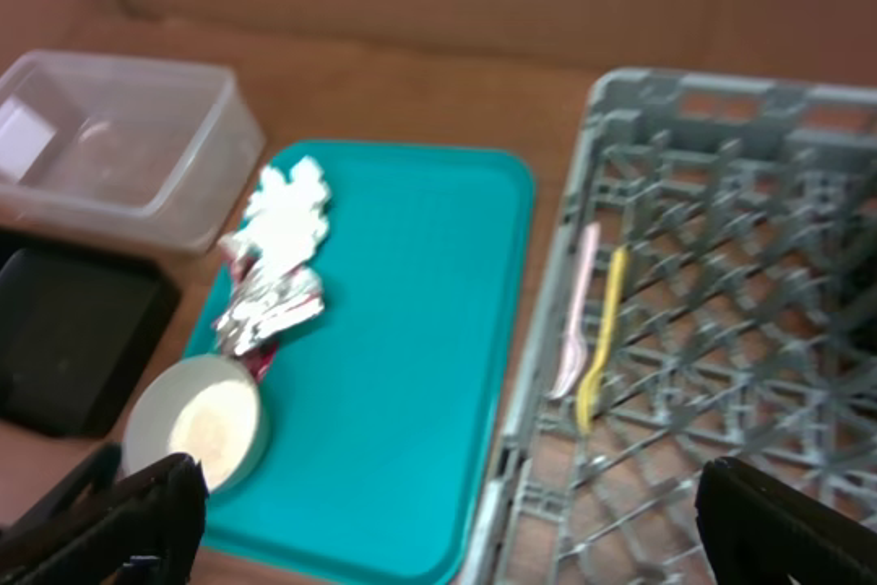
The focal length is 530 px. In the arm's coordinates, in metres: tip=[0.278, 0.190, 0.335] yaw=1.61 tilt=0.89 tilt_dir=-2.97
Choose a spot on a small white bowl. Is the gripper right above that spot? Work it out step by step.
Small white bowl: at (203, 376)
Going straight down, the gripper lands at: (524, 529)
Offset right in the picture ≈ -0.279 m
Offset up in the picture ≈ 0.126 m
Picture right, in the arm's axes = (cos(yaw), sin(yaw)) = (cos(1.61), sin(1.61)) = (-0.039, 0.999)
Picture up, in the arm's axes = (-sin(yaw), cos(yaw)) = (-0.999, -0.039)
Move = offset right × picture right + offset up × picture up = -0.279 × (-0.039, 0.999) + 0.126 × (-0.999, -0.039) = (-0.115, -0.284) m
New position = tip + move = (0.278, 0.190) + (-0.115, -0.284) = (0.163, -0.094) m
Distance to move = √((-0.115)² + (-0.284)²) = 0.306 m
Lined up (within 0.02 m)? 0.306 ≥ 0.02, so no
